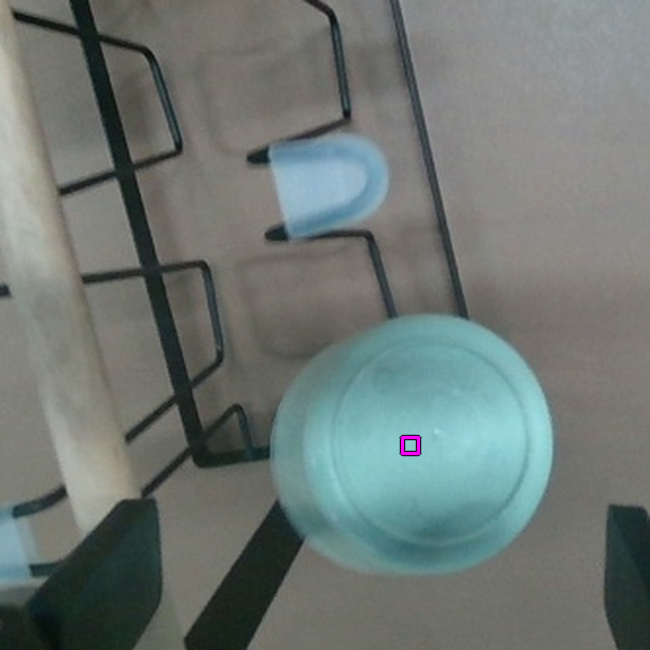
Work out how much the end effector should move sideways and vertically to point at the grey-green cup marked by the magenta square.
I'd say 0.003 m right and 0.001 m up.
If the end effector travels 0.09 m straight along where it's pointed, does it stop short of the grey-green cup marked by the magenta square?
No
